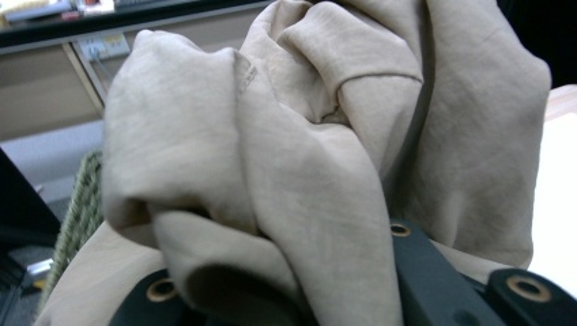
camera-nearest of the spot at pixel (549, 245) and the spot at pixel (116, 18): The spot at pixel (549, 245)
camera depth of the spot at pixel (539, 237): 31 centimetres
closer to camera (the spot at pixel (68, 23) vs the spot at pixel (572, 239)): The spot at pixel (572, 239)
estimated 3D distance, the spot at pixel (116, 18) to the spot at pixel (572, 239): 75 centimetres
